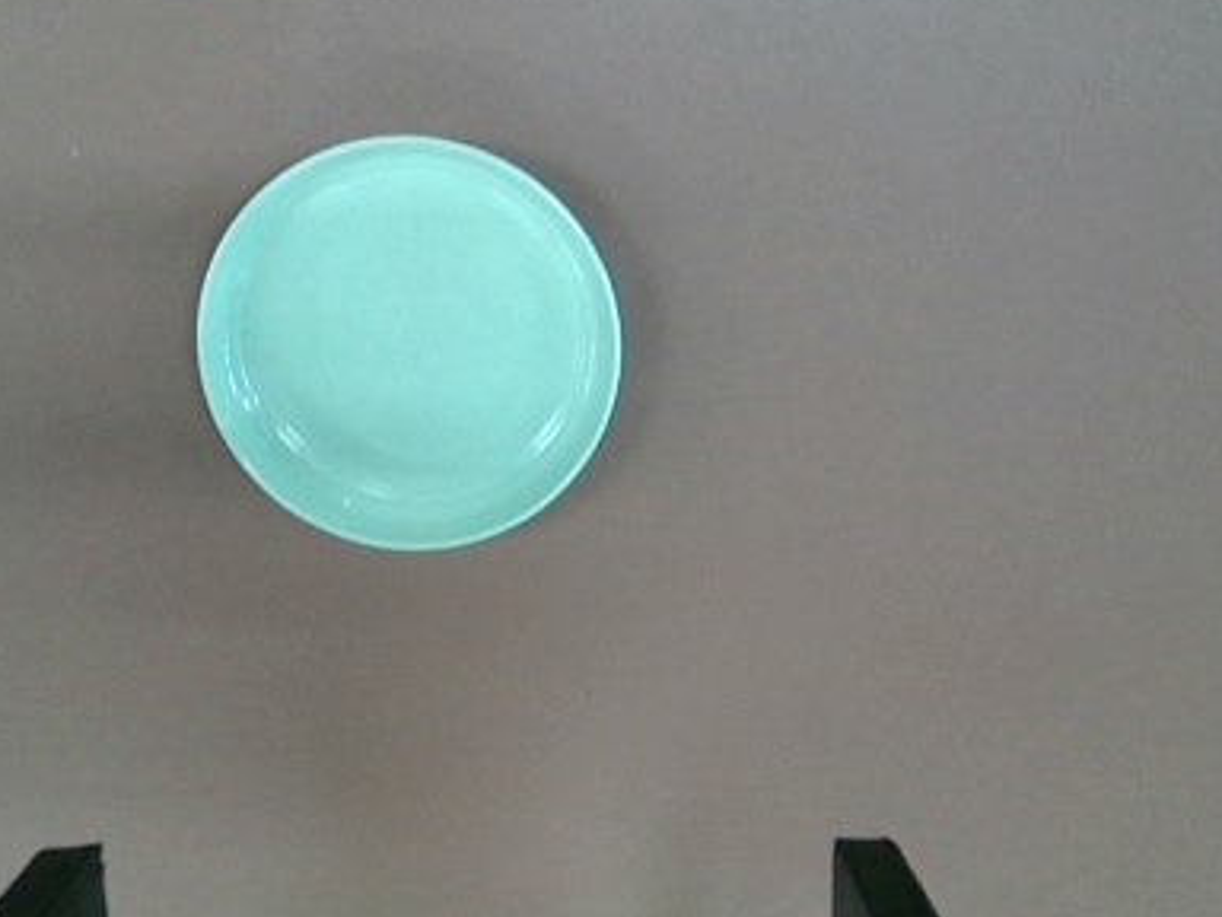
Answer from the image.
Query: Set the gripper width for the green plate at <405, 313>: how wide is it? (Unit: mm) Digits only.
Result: 198
